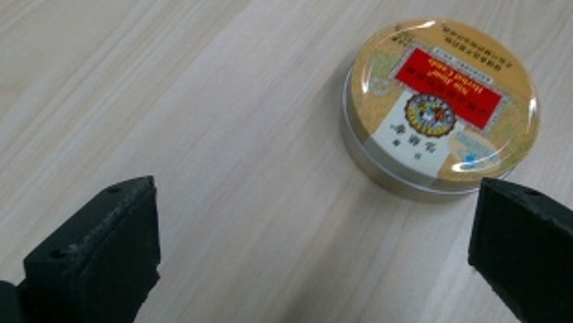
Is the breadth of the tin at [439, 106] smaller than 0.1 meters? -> yep
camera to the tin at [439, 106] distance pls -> approx. 0.143 meters
